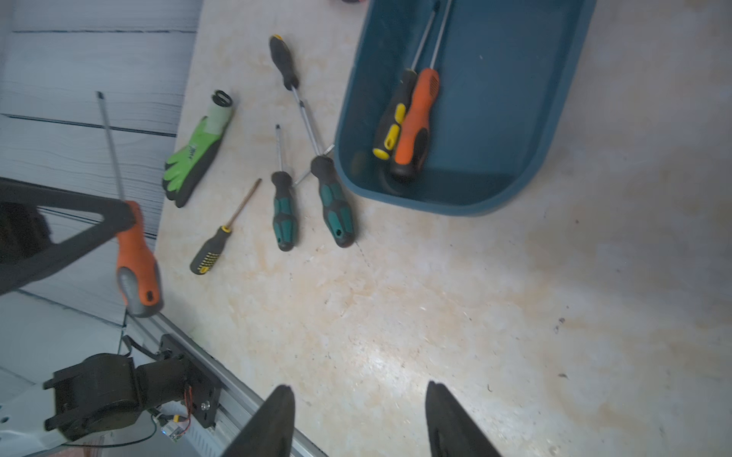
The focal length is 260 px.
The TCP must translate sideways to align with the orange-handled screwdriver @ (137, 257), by 6 inches to the left.
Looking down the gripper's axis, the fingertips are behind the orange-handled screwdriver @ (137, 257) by 4 inches.
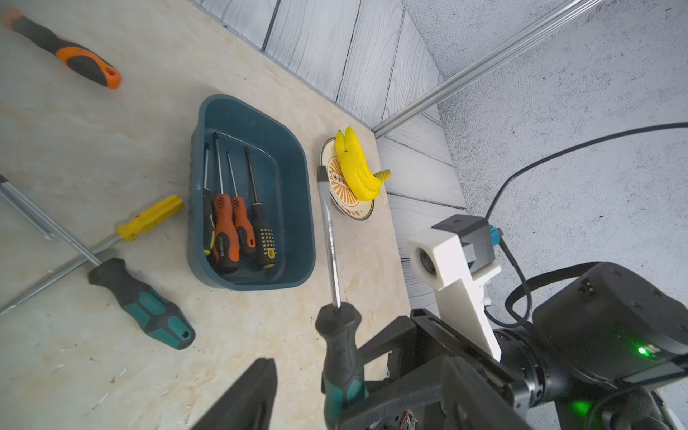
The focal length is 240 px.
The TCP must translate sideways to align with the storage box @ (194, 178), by 7 inches to the left.
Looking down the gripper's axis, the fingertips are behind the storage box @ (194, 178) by 8 inches.
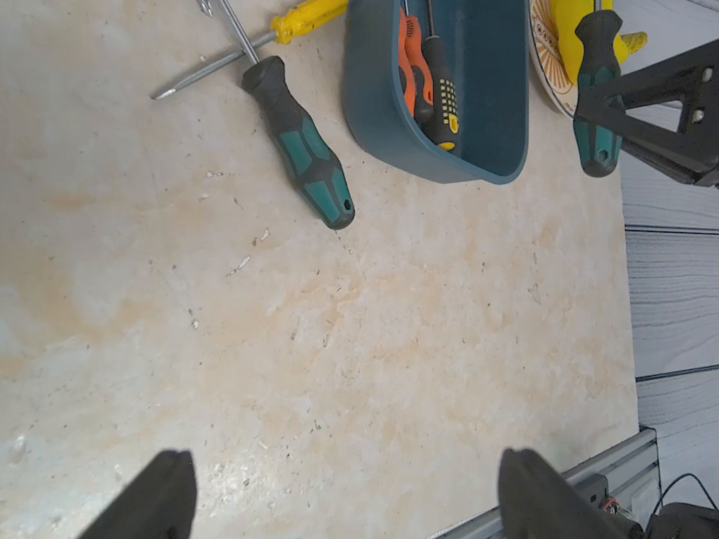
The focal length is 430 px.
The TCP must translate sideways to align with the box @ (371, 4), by 1 inch to the right.
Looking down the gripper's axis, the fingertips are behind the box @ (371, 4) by 10 inches.
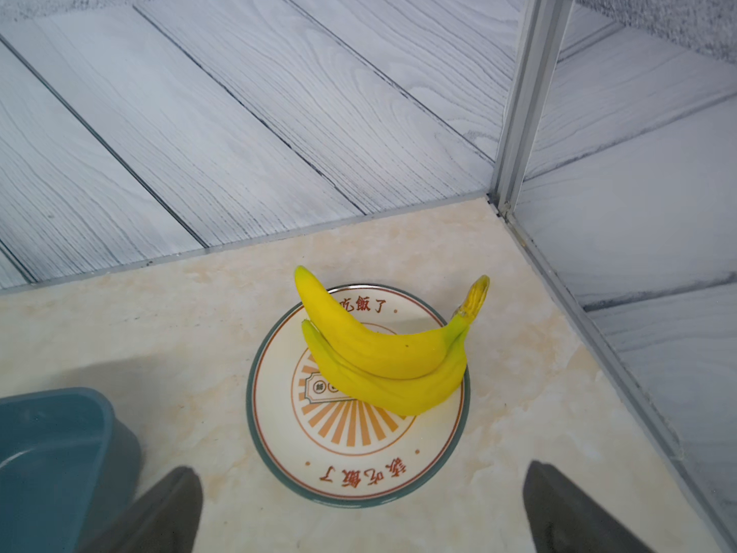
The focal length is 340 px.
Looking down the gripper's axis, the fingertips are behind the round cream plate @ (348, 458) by 5 inches.
